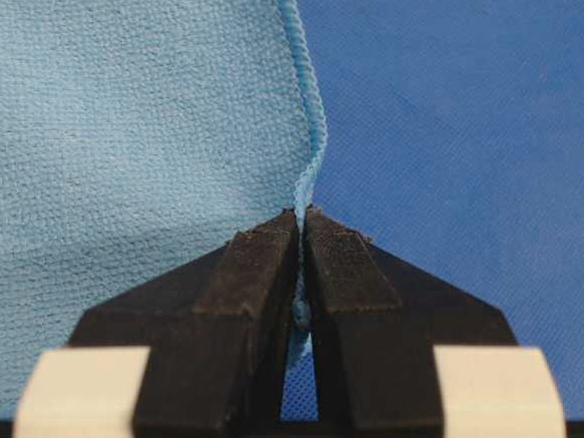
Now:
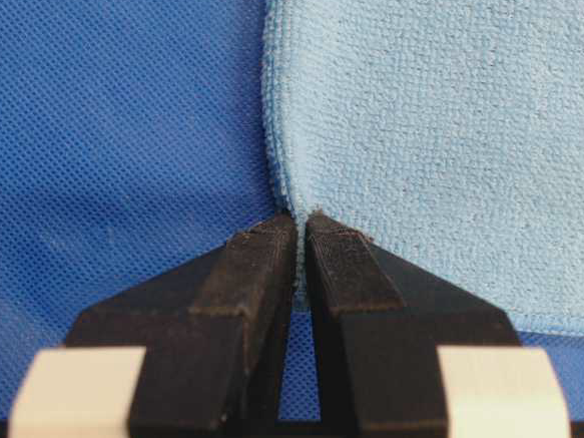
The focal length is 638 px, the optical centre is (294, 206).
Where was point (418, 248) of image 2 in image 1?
out of view
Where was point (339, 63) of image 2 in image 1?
out of view
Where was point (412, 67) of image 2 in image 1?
out of view
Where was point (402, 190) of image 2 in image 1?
out of view
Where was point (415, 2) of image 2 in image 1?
out of view
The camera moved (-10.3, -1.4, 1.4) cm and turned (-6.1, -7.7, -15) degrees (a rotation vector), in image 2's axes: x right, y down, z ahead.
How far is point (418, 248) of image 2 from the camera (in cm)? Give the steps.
Match in image 1: out of view, so can't triangulate
Depth: about 16.3 cm
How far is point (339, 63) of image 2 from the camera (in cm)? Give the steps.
Match in image 1: out of view, so can't triangulate
Depth: about 16.3 cm
